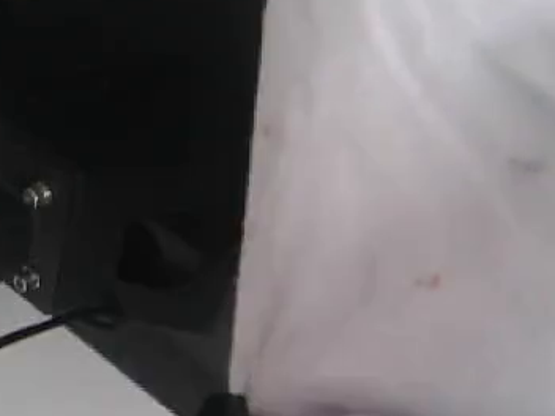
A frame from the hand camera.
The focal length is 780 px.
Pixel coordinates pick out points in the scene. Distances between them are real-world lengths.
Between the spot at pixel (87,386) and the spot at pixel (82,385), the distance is 0.3 centimetres.
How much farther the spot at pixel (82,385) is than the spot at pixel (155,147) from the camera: 17.1 centimetres.
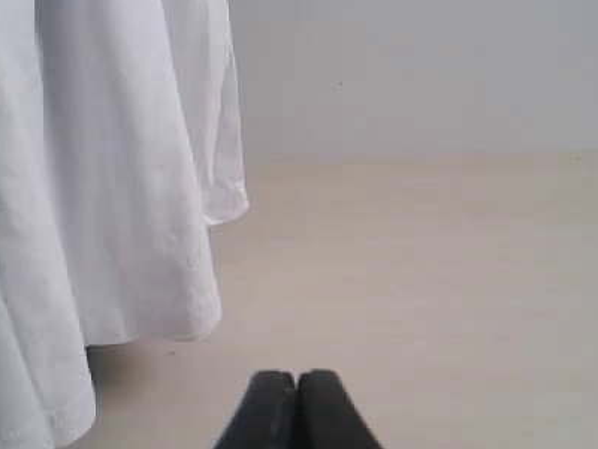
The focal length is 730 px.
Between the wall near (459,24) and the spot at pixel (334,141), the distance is 15.6 centimetres.
